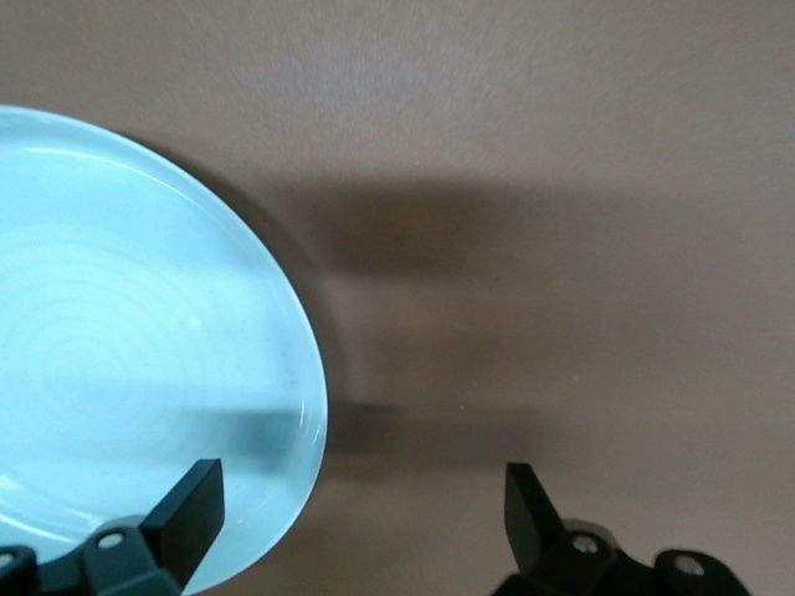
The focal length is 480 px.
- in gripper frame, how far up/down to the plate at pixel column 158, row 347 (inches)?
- 1.6 in up
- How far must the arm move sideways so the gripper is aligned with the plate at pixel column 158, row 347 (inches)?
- 3.0 in to the left
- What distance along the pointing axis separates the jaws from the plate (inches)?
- Approx. 0.6 in
